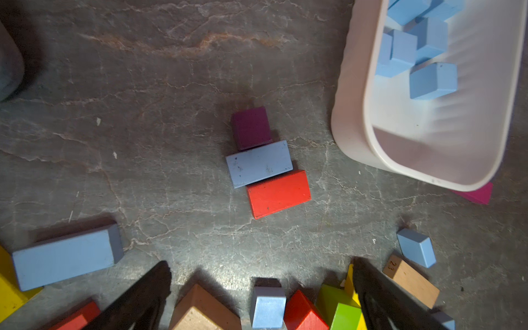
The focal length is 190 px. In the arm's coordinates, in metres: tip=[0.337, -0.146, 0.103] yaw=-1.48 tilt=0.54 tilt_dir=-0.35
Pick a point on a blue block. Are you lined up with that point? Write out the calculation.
Blue block: at (70, 256)
Where the gripper would land: (239, 218)
Gap right in the image ≈ -0.130 m
Gap up in the image ≈ -0.015 m
Image right, in the arm's axes = (cos(yaw), sin(yaw)) = (cos(-1.48), sin(-1.48)) = (0.091, -0.996)
Image up, in the arm's axes = (-sin(yaw), cos(yaw)) = (0.996, 0.091)
Move = gap right × image right + gap up × image up = -0.130 × (0.091, -0.996) + (-0.015) × (0.996, 0.091) = (-0.027, 0.128) m
New position = tip + move = (0.337, -0.146) + (-0.027, 0.128) = (0.310, -0.018) m
Length of the move = √((-0.027)² + 0.128²) = 0.131 m
Lined up (within 0.02 m)? 0.131 ≥ 0.02, so no
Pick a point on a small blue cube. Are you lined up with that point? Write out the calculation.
Small blue cube: at (433, 81)
Where the gripper would land: (239, 218)
Gap right in the image ≈ 0.211 m
Gap up in the image ≈ 0.135 m
Image right, in the arm's axes = (cos(yaw), sin(yaw)) = (cos(-1.48), sin(-1.48)) = (0.091, -0.996)
Image up, in the arm's axes = (-sin(yaw), cos(yaw)) = (0.996, 0.091)
Move = gap right × image right + gap up × image up = 0.211 × (0.091, -0.996) + 0.135 × (0.996, 0.091) = (0.154, -0.198) m
New position = tip + move = (0.337, -0.146) + (0.154, -0.198) = (0.491, -0.344) m
Length of the move = √(0.154² + (-0.198)²) = 0.251 m
Lined up (within 0.02 m)? 0.251 ≥ 0.02, so no
